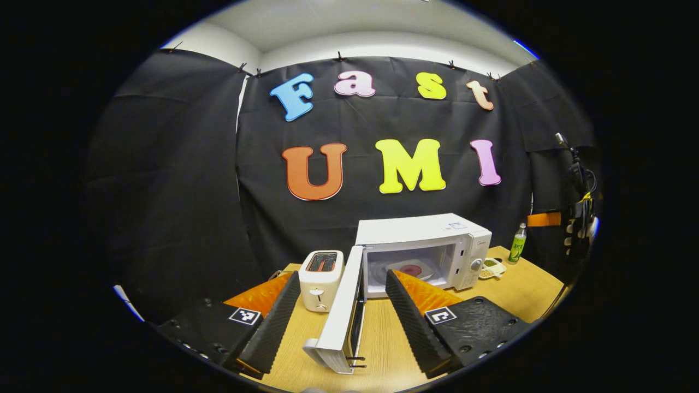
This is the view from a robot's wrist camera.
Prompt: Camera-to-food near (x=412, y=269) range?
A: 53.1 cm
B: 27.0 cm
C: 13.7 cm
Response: A

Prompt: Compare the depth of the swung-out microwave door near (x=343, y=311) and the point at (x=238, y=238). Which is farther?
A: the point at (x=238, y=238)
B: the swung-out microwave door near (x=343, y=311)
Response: A

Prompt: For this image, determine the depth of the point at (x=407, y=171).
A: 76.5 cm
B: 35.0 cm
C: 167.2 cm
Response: A

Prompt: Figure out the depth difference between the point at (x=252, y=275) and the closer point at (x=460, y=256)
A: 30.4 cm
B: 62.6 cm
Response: A

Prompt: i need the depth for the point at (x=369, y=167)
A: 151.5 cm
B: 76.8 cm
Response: B

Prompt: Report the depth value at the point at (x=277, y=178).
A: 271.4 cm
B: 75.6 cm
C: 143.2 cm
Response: B

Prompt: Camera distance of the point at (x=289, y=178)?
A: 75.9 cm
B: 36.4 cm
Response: A

